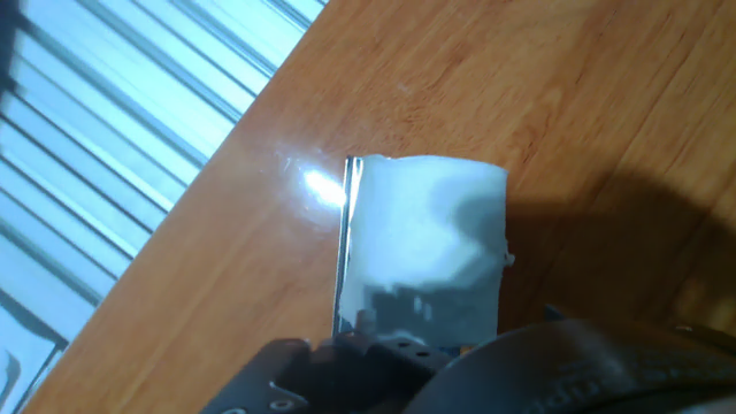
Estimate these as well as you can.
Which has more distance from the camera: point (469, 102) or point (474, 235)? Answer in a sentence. It would be point (469, 102).
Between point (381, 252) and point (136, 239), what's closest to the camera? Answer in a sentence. Pretty sure it's point (381, 252).
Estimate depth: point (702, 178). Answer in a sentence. That's 40.9cm.
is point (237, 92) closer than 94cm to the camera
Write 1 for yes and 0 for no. 1
